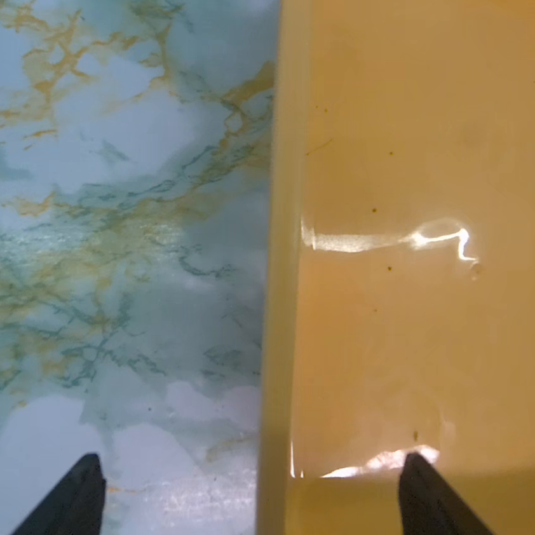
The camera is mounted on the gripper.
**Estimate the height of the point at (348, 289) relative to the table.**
It's 0.0 inches up.

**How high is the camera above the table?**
The camera is at 5.4 inches.

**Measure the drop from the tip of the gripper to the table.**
The tips are 1.9 inches up.

